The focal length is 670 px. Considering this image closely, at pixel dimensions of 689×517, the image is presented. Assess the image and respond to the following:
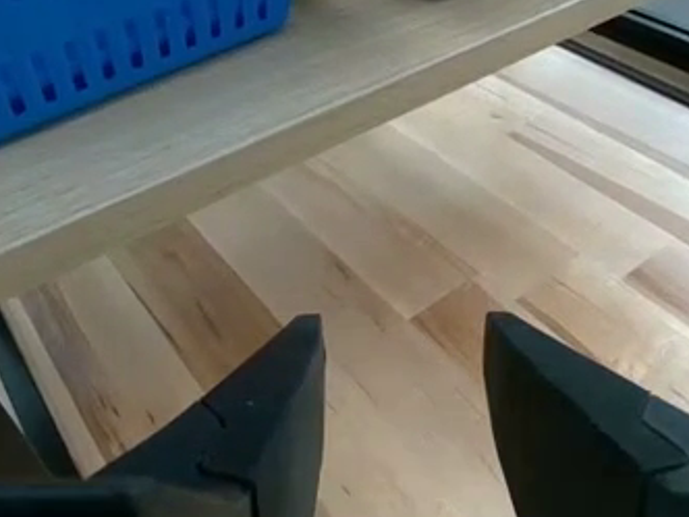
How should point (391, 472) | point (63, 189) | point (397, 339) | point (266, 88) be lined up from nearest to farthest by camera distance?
point (63, 189)
point (266, 88)
point (391, 472)
point (397, 339)

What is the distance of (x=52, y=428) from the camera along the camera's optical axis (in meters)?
0.276

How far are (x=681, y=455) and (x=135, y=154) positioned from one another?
0.398 feet

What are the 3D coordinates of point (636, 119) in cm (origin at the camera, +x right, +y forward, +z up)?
(17.8, 40.9, 8.5)

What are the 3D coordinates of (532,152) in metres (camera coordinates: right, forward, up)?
(0.108, 0.389, 0.061)

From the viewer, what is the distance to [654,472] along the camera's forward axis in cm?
6.1

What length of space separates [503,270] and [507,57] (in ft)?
0.509

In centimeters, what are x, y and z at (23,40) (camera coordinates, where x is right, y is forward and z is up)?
(-6.8, 14.2, 4.6)

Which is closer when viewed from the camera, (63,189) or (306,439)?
(306,439)

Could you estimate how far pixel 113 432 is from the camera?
27.3 cm

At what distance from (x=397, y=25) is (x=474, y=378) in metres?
0.155

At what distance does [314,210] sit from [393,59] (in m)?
0.194

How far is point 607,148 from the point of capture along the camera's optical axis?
0.388 metres

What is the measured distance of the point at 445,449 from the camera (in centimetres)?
26.1

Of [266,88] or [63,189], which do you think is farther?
[266,88]

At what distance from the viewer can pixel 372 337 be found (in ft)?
0.983

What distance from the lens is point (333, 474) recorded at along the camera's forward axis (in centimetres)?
25.6

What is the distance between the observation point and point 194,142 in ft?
0.492

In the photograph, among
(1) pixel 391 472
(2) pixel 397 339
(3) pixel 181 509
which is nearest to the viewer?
(3) pixel 181 509

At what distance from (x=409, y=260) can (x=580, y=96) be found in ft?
0.608

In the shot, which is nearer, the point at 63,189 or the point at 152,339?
the point at 63,189

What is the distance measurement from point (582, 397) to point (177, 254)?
289 mm

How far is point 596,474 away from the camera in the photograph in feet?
0.230
